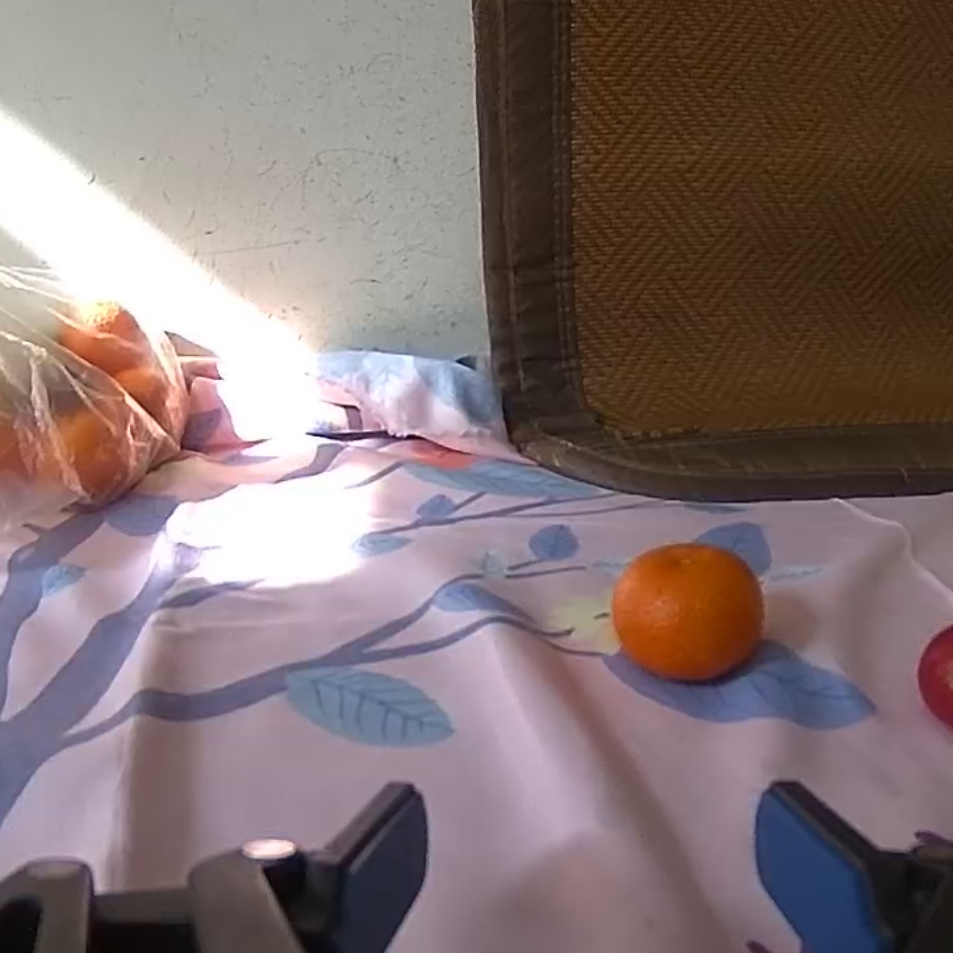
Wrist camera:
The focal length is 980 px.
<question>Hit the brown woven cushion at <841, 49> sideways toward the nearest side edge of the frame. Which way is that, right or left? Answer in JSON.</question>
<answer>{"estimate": "right"}</answer>
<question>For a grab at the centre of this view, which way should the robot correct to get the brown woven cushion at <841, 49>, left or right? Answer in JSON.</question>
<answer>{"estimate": "right"}</answer>
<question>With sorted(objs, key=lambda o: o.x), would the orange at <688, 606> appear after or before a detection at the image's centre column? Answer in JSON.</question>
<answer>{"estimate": "after"}</answer>
